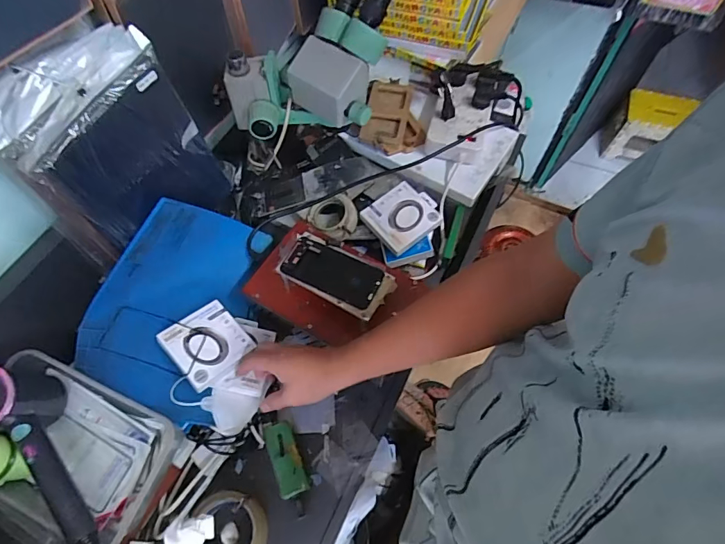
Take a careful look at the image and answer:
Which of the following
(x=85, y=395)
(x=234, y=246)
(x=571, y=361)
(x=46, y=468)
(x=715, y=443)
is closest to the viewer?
(x=715, y=443)

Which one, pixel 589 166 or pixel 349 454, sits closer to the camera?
pixel 349 454

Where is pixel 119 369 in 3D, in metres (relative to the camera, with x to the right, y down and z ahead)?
(-0.355, 0.142, 0.611)

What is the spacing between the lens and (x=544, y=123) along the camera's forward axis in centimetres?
147.9

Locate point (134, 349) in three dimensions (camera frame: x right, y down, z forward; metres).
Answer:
(-0.335, 0.113, 0.613)

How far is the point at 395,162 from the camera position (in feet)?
2.714

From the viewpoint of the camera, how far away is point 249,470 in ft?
2.066

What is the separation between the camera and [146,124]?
1.803ft

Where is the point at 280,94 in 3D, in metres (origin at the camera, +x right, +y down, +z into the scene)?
(-0.150, -0.319, 0.774)

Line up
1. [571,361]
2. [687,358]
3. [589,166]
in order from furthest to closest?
[589,166] → [571,361] → [687,358]

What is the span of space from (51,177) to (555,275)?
1.828 ft

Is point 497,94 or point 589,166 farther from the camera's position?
point 589,166

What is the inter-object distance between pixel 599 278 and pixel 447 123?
0.593 m

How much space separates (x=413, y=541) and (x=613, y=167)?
6.025 feet

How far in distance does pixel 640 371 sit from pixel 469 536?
0.636ft

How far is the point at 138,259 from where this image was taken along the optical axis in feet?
2.065

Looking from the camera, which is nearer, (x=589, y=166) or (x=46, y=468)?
(x=46, y=468)

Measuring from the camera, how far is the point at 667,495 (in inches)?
7.89

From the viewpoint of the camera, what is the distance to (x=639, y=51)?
1.497m

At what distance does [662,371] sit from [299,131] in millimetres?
784

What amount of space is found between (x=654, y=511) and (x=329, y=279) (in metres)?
0.468

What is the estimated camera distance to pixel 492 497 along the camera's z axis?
0.319m

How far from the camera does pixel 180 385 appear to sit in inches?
24.13
